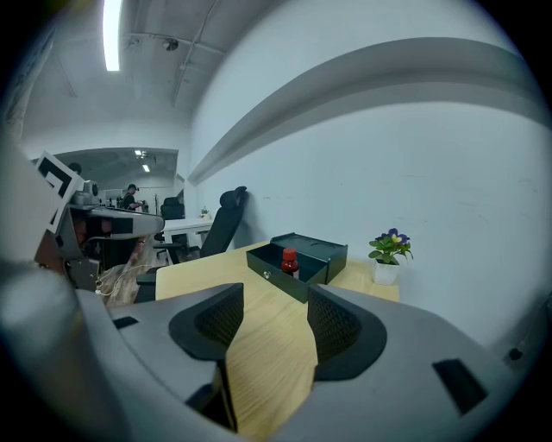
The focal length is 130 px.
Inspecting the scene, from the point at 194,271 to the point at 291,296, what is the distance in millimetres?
346

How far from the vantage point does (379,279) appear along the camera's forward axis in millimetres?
290

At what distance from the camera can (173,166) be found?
15.826ft

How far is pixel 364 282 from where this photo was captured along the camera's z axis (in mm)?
314

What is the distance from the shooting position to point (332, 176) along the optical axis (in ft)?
1.670

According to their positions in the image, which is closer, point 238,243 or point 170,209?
point 238,243

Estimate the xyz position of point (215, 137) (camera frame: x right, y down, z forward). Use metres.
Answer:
(-0.541, -0.741, 0.993)

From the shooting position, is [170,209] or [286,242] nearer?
[286,242]

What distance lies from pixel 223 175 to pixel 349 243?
50.68 inches

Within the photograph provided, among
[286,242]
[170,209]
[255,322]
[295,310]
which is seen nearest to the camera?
[255,322]

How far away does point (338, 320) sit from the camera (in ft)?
0.223

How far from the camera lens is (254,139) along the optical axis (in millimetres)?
852

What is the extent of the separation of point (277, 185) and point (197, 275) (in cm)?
60.0

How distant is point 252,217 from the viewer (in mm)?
966

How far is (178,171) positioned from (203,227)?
2.017 meters

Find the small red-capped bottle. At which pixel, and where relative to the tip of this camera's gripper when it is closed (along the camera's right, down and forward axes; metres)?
(289,261), offset (0.039, 0.042, 0.188)

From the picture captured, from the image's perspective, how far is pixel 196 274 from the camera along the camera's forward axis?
1.267 ft

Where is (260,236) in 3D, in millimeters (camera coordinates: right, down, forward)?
(-104, 111, 912)
